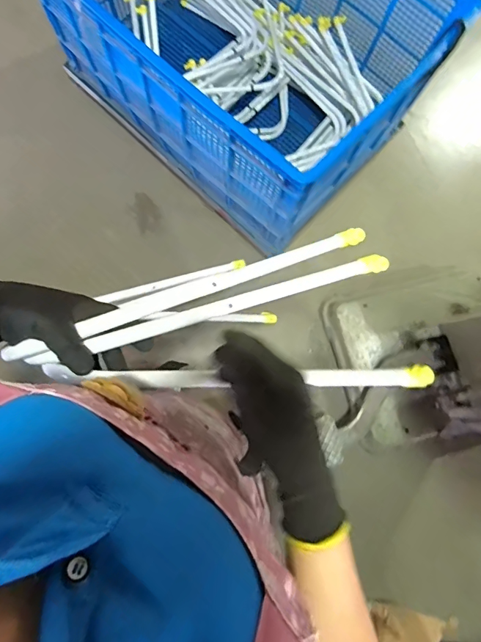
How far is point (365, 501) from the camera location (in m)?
1.515

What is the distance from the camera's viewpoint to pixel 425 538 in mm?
1471

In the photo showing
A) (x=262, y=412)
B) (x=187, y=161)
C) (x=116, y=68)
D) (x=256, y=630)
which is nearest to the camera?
(x=256, y=630)

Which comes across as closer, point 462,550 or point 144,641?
point 144,641

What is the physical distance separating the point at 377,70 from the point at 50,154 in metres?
1.306

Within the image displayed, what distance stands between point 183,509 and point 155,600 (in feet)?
0.128

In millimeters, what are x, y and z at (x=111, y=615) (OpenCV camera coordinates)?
(-54, 117, 197)

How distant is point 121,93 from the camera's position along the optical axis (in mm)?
1256

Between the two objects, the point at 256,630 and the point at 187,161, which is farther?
the point at 187,161

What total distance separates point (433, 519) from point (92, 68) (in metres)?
1.811

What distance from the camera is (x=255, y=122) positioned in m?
1.418

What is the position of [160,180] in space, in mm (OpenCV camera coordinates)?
(-296, -526, 1493)

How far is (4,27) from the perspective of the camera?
1.902 meters

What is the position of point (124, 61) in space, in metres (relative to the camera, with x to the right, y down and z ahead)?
(-0.322, -0.719, 1.054)

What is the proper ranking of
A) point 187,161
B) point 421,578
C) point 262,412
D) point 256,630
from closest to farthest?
point 256,630 < point 262,412 < point 187,161 < point 421,578

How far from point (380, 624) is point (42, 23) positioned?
276.6 cm

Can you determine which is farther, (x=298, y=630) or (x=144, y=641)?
(x=298, y=630)

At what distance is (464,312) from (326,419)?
56.8 centimetres

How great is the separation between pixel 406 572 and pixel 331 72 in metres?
1.585

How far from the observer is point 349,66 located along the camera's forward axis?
1273mm

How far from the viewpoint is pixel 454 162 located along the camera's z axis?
166.8cm

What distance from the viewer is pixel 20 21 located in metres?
1.891

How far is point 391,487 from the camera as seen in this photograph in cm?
150.6
